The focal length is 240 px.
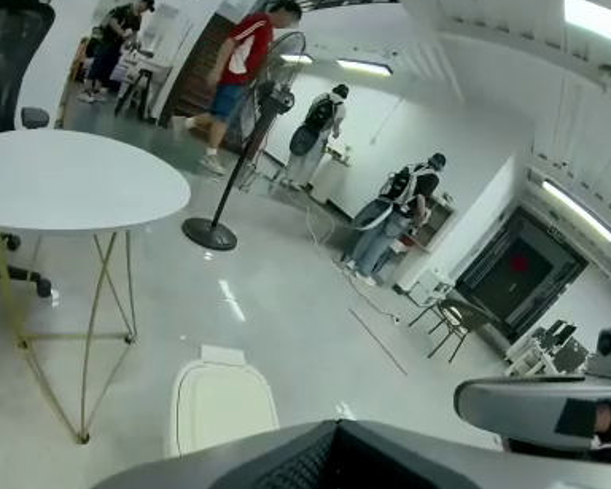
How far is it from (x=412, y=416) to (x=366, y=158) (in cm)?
358.8

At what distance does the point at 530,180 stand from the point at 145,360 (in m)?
5.252

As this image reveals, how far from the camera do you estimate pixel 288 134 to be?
5.222 metres

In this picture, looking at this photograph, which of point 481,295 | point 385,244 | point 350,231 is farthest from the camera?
point 481,295

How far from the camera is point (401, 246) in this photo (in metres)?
2.564

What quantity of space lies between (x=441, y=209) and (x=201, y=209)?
8.592 feet

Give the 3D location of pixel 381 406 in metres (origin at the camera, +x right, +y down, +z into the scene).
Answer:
(0.405, 0.882, 1.065)

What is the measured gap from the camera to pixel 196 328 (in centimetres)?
99.2

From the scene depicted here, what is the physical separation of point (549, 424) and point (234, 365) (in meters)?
0.538

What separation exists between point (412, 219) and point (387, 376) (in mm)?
1773

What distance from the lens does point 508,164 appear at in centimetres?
244.1

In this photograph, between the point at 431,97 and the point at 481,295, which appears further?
the point at 481,295

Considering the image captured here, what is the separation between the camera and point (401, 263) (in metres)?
2.759

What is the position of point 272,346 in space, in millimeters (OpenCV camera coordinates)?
(-175, 503, 1128)

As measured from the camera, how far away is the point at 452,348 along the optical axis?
2.403 meters

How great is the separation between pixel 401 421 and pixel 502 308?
4691 millimetres

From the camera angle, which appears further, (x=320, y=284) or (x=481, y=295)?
(x=481, y=295)

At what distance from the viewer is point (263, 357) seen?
3.393 ft

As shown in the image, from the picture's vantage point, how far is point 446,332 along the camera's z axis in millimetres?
2631

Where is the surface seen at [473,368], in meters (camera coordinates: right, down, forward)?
(2.035, 1.426, 2.190)

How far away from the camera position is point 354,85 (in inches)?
167.48

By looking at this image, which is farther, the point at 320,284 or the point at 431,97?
the point at 431,97

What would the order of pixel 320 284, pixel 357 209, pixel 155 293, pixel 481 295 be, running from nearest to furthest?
pixel 155 293, pixel 320 284, pixel 357 209, pixel 481 295
